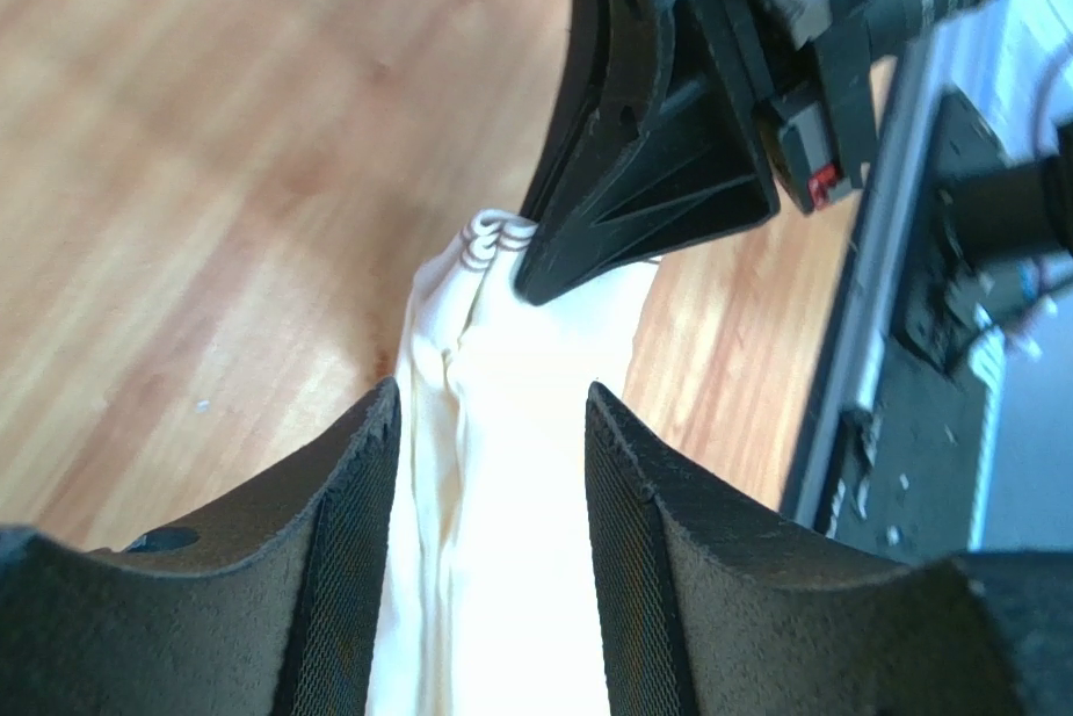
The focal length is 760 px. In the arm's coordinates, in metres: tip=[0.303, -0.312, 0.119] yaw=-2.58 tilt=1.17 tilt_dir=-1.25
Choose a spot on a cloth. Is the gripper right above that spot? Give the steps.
Cloth: pixel (487, 624)
Going straight down, the gripper lands at: (319, 430)
Offset right in the image ~ 0.055 m
Offset up in the image ~ -0.061 m
Image right, in the arm's axes = (cos(yaw), sin(yaw)) = (cos(-2.58), sin(-2.58)) = (-0.846, -0.533)
Image up, in the arm's axes = (-sin(yaw), cos(yaw)) = (0.533, -0.846)
Move = offset right * image right + offset up * image up = 0.055 * (-0.846, -0.533) + (-0.061) * (0.533, -0.846) = (-0.079, 0.022) m
Target = tip + move = (0.303, -0.312) + (-0.079, 0.022) = (0.224, -0.290) m
Distance to move = sqrt((-0.079)**2 + 0.022**2) = 0.082 m
Lined up (within 0.02 m)? 0.082 >= 0.02, so no
